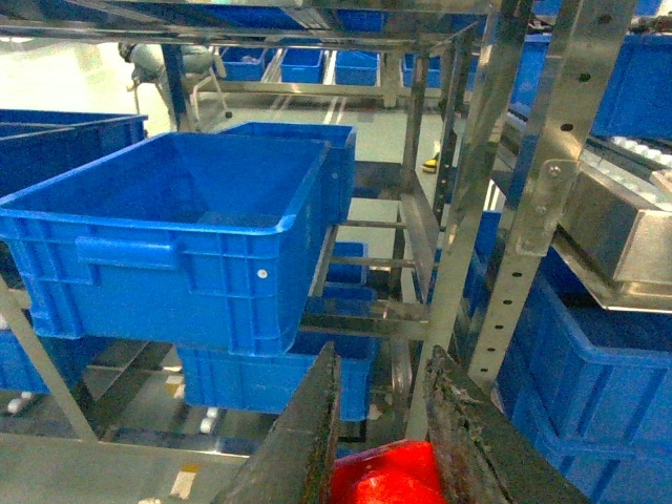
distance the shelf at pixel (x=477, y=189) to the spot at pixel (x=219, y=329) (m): 0.339
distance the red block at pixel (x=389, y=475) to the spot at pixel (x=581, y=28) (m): 0.464
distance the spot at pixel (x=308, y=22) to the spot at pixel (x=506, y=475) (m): 0.601
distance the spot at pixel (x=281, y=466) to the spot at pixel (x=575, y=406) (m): 0.662
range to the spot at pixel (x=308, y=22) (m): 0.548
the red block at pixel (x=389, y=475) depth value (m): 0.084
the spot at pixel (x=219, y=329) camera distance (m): 0.487
